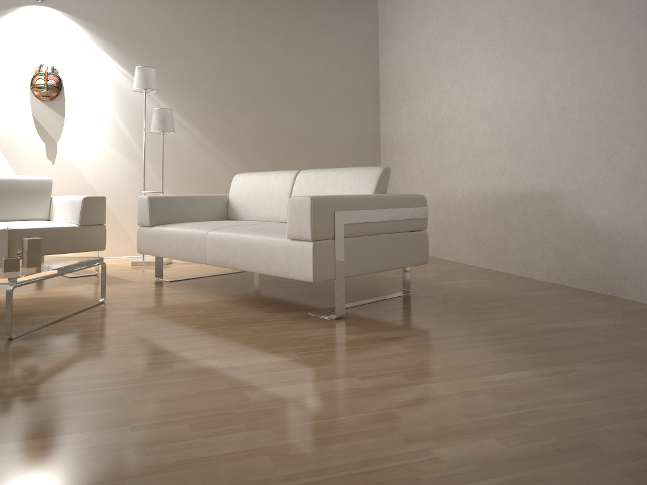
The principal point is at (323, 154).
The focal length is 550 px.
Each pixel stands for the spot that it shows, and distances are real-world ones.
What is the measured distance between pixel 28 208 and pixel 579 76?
3.97 metres

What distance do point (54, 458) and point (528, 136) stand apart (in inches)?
130

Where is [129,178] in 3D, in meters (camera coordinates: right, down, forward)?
(-1.80, 0.23, 5.15)

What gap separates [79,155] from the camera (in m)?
5.02

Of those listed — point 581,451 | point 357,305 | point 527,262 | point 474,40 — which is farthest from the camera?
point 474,40

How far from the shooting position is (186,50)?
5.39 m

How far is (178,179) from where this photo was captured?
17.4ft

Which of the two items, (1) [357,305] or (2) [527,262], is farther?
(2) [527,262]

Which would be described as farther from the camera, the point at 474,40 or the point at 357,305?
the point at 474,40

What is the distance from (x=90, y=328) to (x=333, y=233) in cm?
117

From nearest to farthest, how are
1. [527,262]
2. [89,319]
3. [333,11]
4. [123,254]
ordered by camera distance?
[89,319] < [527,262] < [123,254] < [333,11]

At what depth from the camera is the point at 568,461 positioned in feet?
4.02

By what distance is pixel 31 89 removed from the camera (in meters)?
4.91

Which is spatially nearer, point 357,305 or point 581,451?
point 581,451

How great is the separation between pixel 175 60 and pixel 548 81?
3413 mm

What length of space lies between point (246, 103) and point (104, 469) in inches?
177

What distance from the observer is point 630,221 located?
298cm

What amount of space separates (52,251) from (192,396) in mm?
2529

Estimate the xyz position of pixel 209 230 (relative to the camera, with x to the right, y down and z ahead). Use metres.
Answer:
(-0.66, 0.44, 3.18)

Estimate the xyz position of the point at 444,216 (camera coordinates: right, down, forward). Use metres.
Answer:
(1.04, 0.54, 4.76)

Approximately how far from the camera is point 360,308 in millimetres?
2825

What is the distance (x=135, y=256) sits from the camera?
201 inches

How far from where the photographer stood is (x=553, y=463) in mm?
1221
